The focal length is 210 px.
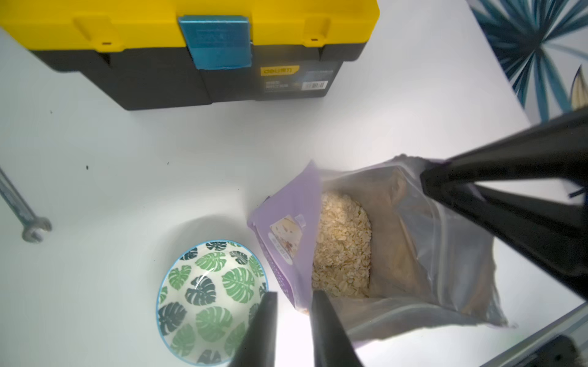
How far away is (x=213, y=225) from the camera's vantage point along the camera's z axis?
302 mm

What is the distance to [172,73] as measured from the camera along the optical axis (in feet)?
0.82

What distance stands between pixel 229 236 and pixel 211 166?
0.11m

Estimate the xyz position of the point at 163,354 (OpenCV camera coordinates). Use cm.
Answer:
(-16.5, 20.4, 26.0)

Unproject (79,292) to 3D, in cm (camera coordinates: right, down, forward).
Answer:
(-27.2, 13.1, 26.0)

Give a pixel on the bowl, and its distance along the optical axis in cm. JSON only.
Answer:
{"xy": [204, 295], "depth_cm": 27.2}

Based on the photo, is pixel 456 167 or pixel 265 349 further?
pixel 456 167

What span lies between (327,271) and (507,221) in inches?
7.26

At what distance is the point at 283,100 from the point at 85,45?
247 millimetres

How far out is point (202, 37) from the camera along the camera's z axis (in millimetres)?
205

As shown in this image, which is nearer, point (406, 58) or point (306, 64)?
point (306, 64)

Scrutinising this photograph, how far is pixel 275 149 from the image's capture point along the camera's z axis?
0.34 meters

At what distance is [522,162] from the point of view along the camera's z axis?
3.09 inches

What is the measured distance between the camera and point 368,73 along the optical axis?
407 millimetres

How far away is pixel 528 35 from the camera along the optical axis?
44.6 cm

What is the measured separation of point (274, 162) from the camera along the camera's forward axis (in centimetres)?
33.7

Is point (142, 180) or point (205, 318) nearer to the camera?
point (205, 318)

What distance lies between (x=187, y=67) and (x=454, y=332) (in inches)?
20.58
